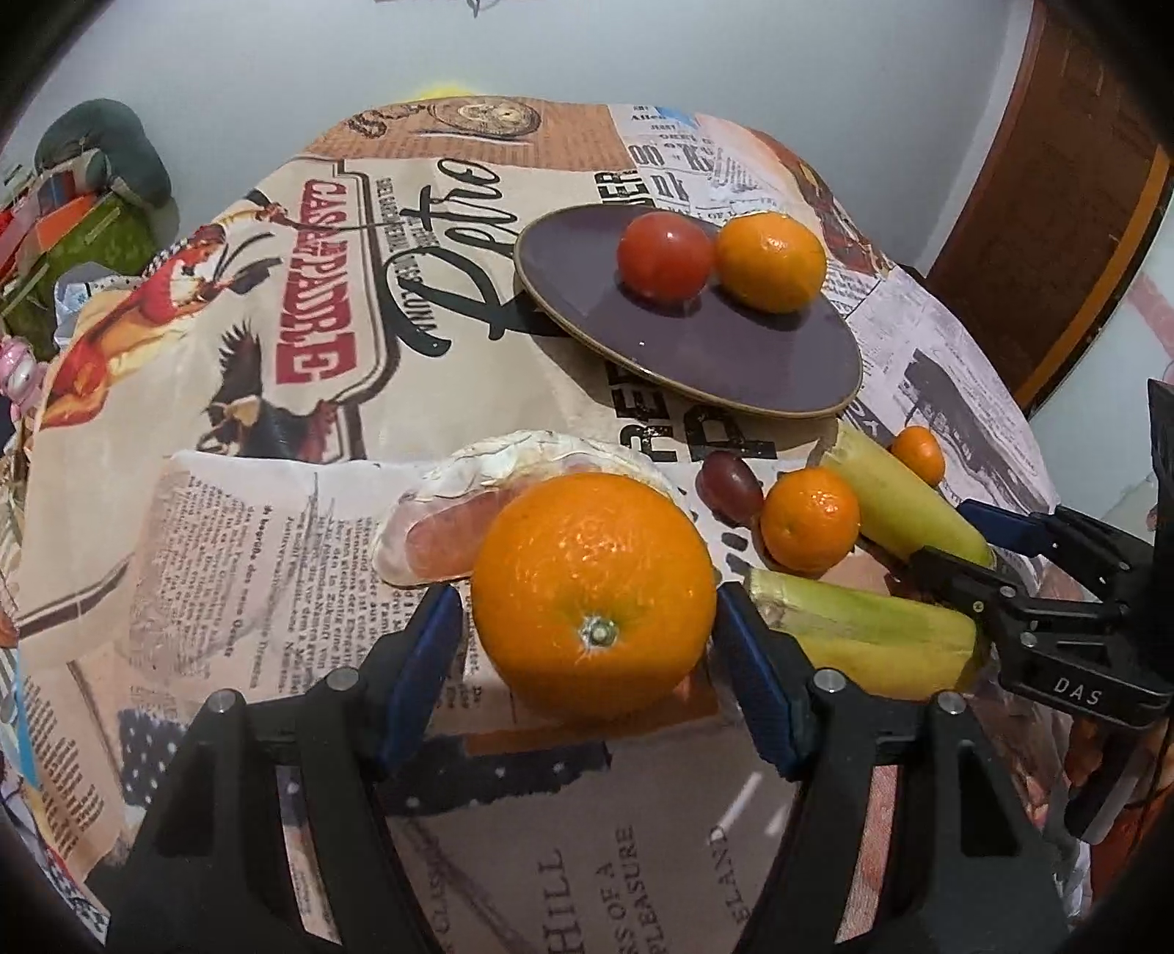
the grape grip opening ... 1.2 in
3D dist the tomato at x=665, y=256 to the mandarin at x=771, y=261 ... 2.5 in
